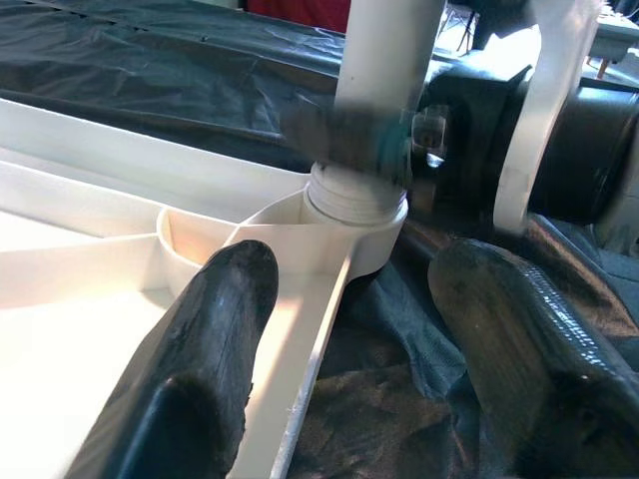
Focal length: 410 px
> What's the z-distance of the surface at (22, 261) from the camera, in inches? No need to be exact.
6 inches
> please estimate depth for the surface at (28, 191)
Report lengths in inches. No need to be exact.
8 inches
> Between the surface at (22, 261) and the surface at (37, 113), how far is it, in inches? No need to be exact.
5 inches
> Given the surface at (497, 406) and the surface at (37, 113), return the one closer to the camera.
the surface at (497, 406)
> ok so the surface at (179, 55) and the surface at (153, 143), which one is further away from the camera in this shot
the surface at (179, 55)
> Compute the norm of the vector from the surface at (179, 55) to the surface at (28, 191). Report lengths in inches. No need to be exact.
10 inches
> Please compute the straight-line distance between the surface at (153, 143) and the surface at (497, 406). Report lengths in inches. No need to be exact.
8 inches
